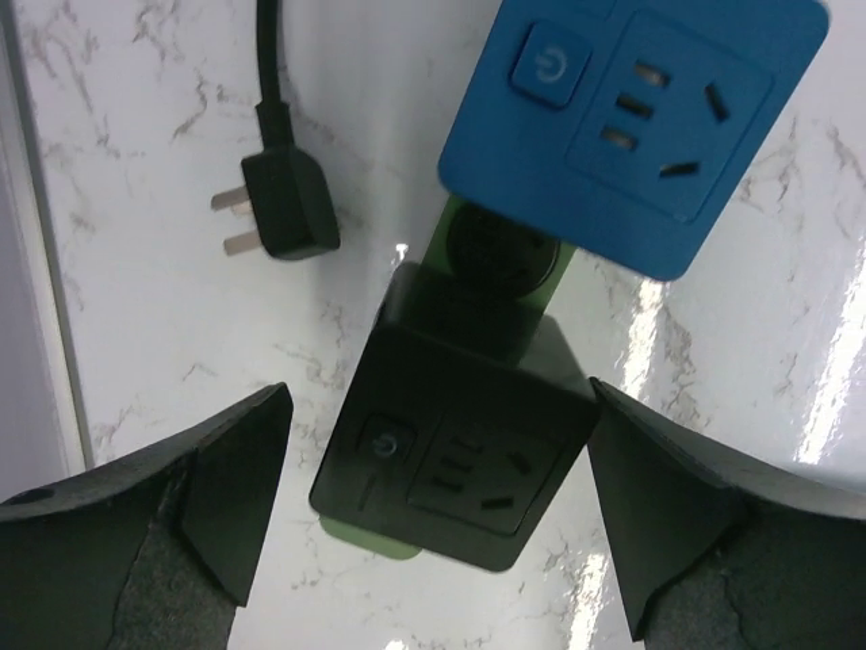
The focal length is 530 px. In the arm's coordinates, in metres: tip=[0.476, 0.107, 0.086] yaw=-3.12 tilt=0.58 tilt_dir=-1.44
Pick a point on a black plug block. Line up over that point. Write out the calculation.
Black plug block: pixel (467, 420)
Going straight down, the gripper lands at: (434, 393)
Error right in the image ≈ 0.010 m
Error up in the image ≈ 0.003 m
Image right, in the arm's axes = (cos(yaw), sin(yaw)) = (cos(-3.12), sin(-3.12)) = (-1.000, -0.022)
Image up, in the arm's axes = (-sin(yaw), cos(yaw)) = (0.022, -1.000)
Move = error right × image right + error up × image up = 0.010 × (-1.000, -0.022) + 0.003 × (0.022, -1.000) = (-0.010, -0.003) m
Goal = tip + move = (0.476, 0.107) + (-0.010, -0.003) = (0.466, 0.104) m
Length of the move = √((-0.010)² + (-0.003)²) = 0.010 m
Lined up to begin with (within 0.02 m)? 0.010 < 0.02, so yes
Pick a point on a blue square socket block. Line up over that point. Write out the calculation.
Blue square socket block: pixel (614, 118)
Going straight down, the gripper lands at: (434, 393)
Error right in the image ≈ 0.038 m
Error up in the image ≈ 0.070 m
Image right, in the arm's axes = (cos(yaw), sin(yaw)) = (cos(-3.12), sin(-3.12)) = (-1.000, -0.022)
Image up, in the arm's axes = (-sin(yaw), cos(yaw)) = (0.022, -1.000)
Move = error right × image right + error up × image up = 0.038 × (-1.000, -0.022) + 0.070 × (0.022, -1.000) = (-0.036, -0.071) m
Goal = tip + move = (0.476, 0.107) + (-0.036, -0.071) = (0.440, 0.036) m
Length of the move = √((-0.036)² + (-0.071)²) = 0.080 m
Lined up to begin with (within 0.02 m)? 0.080 ≥ 0.02, so no
